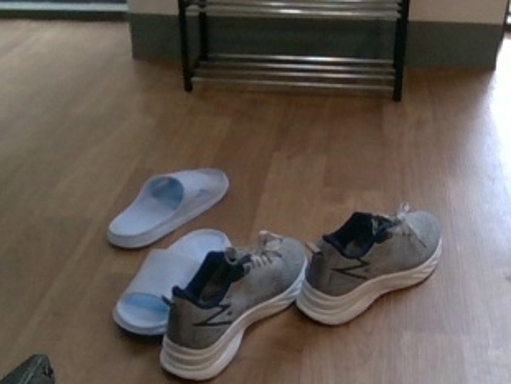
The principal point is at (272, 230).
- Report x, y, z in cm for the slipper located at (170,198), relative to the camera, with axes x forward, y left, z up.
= 107.0, 16.5, 5.2
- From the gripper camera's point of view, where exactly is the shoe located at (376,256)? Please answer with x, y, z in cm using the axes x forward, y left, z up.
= 86.5, -13.7, -3.4
